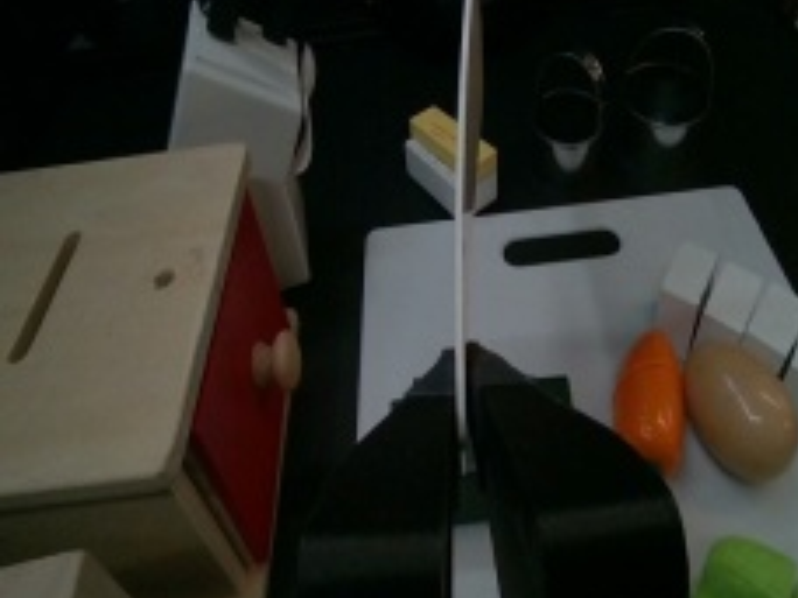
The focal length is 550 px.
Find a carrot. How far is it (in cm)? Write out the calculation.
Position in the image: (649, 400)
Endpoints: (614, 402), (684, 402)
Size in the image = 684 - 614 = 70 px
Real size: about 3.1 cm
Depth = focal length * real size / size in the image = 550 * 3.1 / 70 = 24.4 cm
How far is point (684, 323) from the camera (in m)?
0.278
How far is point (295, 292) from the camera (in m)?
0.358
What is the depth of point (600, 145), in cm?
38.3
